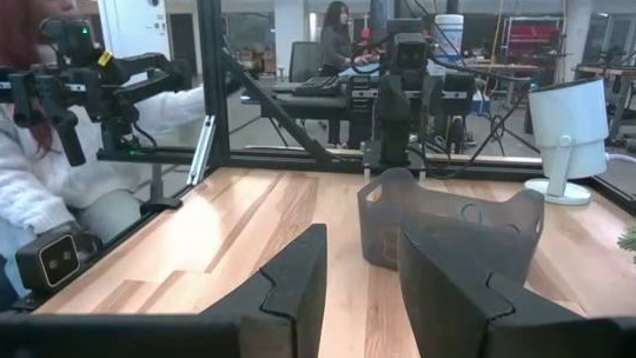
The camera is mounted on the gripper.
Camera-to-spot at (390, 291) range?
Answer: About 40.5 centimetres
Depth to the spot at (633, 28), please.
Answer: About 345.8 centimetres
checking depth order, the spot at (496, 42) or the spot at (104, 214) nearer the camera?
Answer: The spot at (104, 214)
